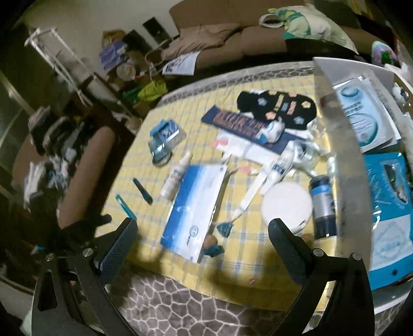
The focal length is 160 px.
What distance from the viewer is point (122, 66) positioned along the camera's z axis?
47.86 inches

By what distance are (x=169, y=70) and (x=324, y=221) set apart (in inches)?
47.67

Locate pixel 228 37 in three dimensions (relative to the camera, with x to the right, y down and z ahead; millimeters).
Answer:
(177, -929, 804)

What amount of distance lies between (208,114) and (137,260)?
0.387m

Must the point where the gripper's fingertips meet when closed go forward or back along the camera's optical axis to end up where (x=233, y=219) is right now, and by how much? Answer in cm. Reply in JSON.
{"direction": "forward", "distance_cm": 11.5}

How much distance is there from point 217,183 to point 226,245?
103mm

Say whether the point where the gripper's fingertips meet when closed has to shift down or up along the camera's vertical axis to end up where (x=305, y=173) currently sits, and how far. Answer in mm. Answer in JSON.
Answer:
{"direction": "up", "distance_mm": 34}

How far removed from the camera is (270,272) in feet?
0.582

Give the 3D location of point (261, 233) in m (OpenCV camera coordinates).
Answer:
(0.087, 0.092, 0.215)

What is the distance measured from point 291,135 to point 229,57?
2.693ft

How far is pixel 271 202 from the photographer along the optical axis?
0.694ft

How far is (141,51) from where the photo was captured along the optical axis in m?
1.316

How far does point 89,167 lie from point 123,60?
4.151 ft

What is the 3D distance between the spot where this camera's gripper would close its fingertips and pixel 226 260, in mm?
136

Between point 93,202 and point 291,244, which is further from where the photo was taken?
point 93,202

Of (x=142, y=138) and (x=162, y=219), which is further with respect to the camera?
(x=142, y=138)

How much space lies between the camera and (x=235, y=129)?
32.8 cm

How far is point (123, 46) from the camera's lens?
3.712 feet

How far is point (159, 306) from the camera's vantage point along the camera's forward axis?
0.214m

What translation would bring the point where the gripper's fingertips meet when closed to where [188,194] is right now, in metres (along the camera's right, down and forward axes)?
(-0.029, 0.004, 0.157)

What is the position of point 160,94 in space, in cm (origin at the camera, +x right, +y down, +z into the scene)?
(-36.5, -67.1, 123.4)

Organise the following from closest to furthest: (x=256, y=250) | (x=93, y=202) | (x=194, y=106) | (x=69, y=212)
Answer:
1. (x=256, y=250)
2. (x=194, y=106)
3. (x=69, y=212)
4. (x=93, y=202)

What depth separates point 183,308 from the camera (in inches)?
7.76

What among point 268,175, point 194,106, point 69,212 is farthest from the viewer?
point 69,212

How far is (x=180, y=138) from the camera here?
40.3cm

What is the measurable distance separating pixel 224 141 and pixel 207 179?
0.333ft

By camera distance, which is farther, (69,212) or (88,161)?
(88,161)
